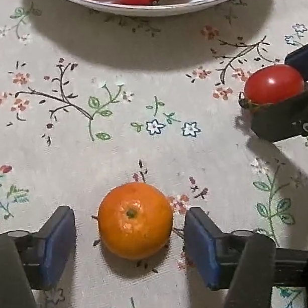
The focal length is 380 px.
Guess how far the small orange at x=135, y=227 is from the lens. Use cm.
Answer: 13.8 centimeters
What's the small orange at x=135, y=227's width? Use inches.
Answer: 1.2 inches
